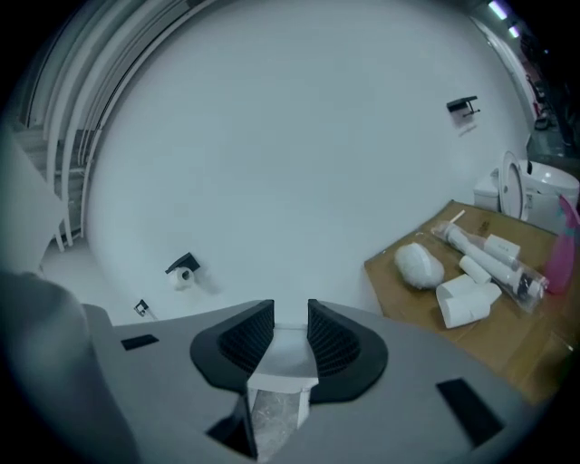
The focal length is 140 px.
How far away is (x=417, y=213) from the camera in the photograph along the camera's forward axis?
467 millimetres

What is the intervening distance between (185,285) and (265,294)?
16.13 inches

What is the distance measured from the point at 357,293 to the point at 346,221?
36.8cm

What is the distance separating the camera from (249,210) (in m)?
0.531

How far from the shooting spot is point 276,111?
1.349 ft

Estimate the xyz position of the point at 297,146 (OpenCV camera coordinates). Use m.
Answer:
(0.028, -0.310, 0.448)

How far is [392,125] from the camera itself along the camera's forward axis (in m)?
0.381

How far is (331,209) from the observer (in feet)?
1.651

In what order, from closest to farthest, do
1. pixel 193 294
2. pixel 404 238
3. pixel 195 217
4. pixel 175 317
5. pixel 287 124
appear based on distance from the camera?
pixel 287 124, pixel 404 238, pixel 195 217, pixel 193 294, pixel 175 317

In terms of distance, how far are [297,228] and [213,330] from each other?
49.1 cm

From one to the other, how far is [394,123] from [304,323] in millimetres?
1046

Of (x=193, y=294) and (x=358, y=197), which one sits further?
(x=193, y=294)

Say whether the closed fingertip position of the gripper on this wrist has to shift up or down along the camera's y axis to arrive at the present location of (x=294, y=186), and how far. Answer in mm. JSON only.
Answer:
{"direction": "up", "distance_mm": 222}

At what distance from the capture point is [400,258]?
36.4 cm

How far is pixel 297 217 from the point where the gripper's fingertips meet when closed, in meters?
0.432

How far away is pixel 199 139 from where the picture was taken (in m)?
0.455

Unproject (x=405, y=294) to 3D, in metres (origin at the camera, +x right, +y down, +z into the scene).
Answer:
(0.336, 0.183, 0.307)

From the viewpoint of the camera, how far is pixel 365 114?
38.4 centimetres

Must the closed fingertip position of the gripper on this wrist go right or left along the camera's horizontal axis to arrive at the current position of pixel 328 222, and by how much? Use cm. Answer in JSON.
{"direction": "right", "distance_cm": 15.6}

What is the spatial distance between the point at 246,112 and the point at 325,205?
480mm

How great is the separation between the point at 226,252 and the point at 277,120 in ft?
1.948

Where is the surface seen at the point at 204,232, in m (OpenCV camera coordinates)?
(-0.398, 0.002, 0.577)

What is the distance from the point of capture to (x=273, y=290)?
63.4 centimetres

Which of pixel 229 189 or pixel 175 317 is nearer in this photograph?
pixel 229 189

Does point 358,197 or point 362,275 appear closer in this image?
point 358,197

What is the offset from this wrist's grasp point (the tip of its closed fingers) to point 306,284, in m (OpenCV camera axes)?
(0.085, 0.188, 0.500)

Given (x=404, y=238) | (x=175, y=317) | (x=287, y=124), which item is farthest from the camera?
(x=175, y=317)
